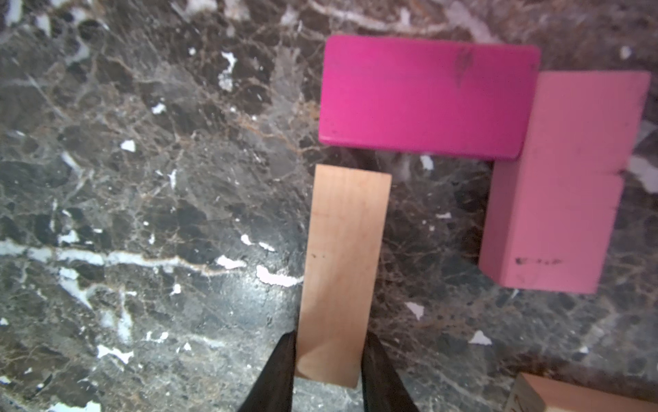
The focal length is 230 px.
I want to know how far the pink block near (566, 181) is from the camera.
About 2.7 inches.
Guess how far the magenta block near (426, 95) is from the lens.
About 2.7 inches.
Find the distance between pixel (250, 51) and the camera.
About 3.3 inches.
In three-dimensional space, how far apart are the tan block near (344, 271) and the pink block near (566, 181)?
About 2.8 inches.
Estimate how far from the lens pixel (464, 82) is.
About 2.6 inches.
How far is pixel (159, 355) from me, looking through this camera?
About 4.4 inches.
